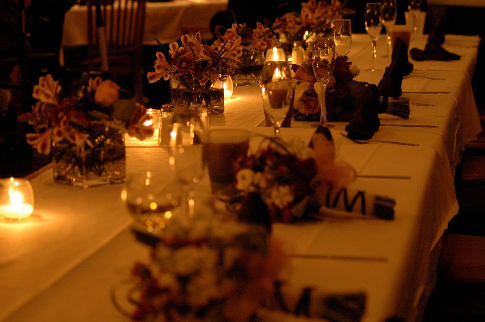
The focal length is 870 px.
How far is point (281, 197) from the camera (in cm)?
142.6
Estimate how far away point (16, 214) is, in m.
1.544
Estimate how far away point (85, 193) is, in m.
1.666
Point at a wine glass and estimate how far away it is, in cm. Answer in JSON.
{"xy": [188, 150], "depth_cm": 138.9}
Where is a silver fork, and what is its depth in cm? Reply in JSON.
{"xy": [376, 140], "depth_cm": 194.1}
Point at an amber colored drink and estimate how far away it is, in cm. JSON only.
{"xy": [224, 157], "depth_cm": 157.1}
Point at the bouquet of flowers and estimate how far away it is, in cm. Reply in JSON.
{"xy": [84, 127], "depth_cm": 162.8}
